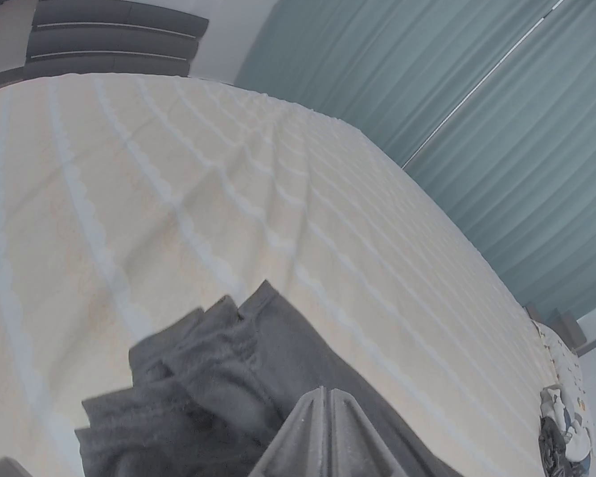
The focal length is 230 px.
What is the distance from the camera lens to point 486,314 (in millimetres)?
451

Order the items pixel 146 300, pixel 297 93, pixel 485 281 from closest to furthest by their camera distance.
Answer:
1. pixel 146 300
2. pixel 485 281
3. pixel 297 93

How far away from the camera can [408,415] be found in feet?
0.548

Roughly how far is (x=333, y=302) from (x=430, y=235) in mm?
491

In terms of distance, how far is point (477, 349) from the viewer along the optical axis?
315 mm

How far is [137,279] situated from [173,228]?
58mm

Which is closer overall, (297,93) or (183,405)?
(183,405)

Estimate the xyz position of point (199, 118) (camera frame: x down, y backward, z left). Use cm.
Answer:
(-20.5, -36.7, 16.9)

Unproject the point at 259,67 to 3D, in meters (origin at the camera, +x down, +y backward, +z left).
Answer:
(-1.451, -1.758, 0.353)

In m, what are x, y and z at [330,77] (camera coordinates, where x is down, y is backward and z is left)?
(-1.151, -1.487, -0.199)

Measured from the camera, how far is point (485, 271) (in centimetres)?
75.9

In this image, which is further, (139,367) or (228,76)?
(228,76)

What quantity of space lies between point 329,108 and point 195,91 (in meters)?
1.363

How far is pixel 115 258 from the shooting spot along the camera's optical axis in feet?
0.481

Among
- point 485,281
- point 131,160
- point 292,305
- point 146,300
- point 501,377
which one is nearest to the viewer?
point 146,300

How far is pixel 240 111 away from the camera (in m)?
0.476

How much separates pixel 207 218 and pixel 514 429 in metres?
0.585

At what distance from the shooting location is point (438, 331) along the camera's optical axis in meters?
0.287

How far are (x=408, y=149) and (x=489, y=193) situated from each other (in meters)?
0.572

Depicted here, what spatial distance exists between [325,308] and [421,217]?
0.570 m

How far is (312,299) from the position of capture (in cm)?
21.4

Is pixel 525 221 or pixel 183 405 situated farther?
pixel 525 221

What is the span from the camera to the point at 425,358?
23.4 cm
